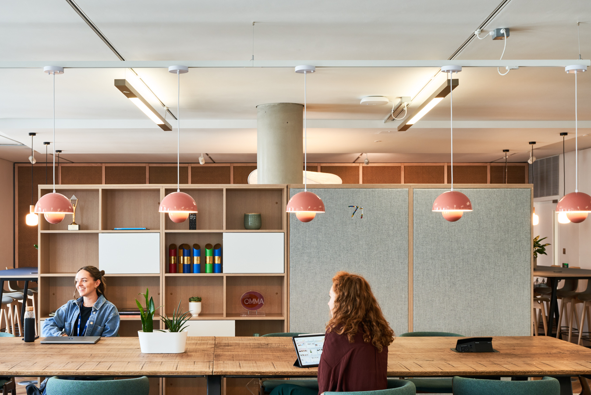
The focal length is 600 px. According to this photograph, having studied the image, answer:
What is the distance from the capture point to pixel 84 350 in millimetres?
3845

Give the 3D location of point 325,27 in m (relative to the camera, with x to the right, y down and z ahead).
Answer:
(0.20, -1.17, 4.30)

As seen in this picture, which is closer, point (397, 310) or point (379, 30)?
point (379, 30)

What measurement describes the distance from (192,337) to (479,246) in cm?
304

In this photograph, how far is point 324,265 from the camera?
5878 millimetres

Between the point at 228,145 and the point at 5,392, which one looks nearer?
the point at 5,392

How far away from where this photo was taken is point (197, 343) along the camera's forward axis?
4163 millimetres

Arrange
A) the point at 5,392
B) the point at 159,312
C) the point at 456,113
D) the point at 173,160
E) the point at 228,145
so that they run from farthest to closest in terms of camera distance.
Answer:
the point at 173,160 > the point at 228,145 > the point at 456,113 > the point at 159,312 > the point at 5,392

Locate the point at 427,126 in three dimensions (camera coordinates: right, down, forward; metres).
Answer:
(1.69, -0.91, 8.14)

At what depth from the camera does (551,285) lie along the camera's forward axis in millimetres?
8918

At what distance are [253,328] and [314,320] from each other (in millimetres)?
658

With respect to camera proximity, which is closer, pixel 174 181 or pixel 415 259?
pixel 415 259

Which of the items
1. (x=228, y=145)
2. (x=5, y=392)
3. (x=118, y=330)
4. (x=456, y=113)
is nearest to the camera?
(x=5, y=392)

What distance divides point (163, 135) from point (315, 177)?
238cm

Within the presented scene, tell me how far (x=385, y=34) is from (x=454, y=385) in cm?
249

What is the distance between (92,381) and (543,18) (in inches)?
143

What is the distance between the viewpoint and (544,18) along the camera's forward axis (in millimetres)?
4269

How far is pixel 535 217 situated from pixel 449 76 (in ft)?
20.2

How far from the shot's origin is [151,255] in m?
5.81

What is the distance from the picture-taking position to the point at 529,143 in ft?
32.4

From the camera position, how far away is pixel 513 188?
20.0 feet

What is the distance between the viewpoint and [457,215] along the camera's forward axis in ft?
15.2

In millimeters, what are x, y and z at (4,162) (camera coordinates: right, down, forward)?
(-5605, -689, 11155)
